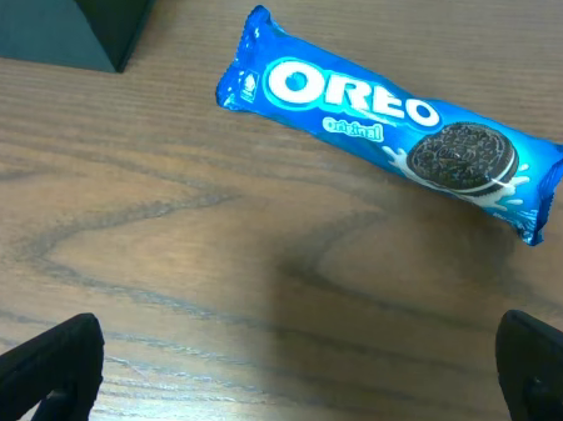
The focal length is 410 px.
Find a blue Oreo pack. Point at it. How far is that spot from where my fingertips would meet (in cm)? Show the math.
Where the fingertips would meet: at (292, 344), depth ≈ 9.5 cm
Blue Oreo pack: at (464, 155), depth ≈ 18.6 cm
Ahead = object depth - fingertip depth = 18.6 - 9.5 = 9.1 cm
Right of the fingertips ≈ 7.9 cm
Down from the fingertips ≈ -5.3 cm
Straight-line distance = √(ahead² + right² + down²) = √(9.1² + 7.9² + (-5.3)²) = 13.2 cm
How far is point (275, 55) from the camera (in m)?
0.208
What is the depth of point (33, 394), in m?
0.075
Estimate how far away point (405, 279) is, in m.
0.204
